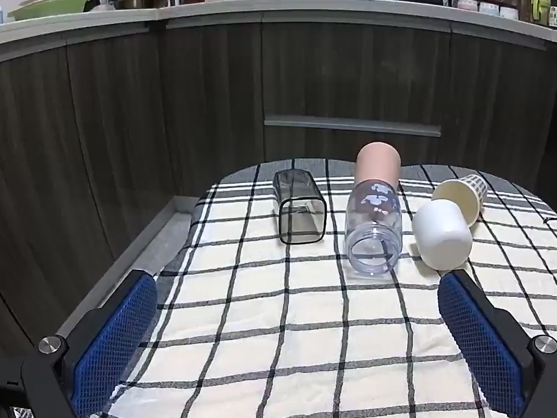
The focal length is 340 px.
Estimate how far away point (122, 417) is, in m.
0.19
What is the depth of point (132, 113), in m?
0.98
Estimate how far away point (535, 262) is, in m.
0.36
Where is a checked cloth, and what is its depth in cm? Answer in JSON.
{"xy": [290, 386], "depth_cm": 23.9}
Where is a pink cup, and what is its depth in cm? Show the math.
Location: (376, 161)
Endpoints: (356, 163), (399, 166)
Span in the image = √((399 - 356)² + (166 - 163)²) = 43 px
Actual span ≈ 6.7 cm
Distance from the camera = focal length × actual span / span in the image = 340 × 6.7 / 43 = 53.0 cm
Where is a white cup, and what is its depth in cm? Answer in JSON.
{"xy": [441, 231], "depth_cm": 34.8}
